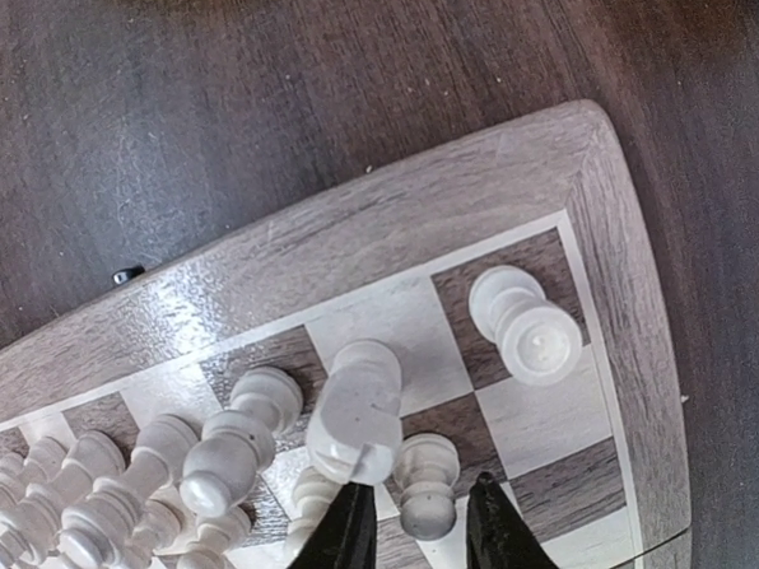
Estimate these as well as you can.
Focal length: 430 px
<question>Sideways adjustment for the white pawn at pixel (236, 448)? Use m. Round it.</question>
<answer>0.03 left</answer>
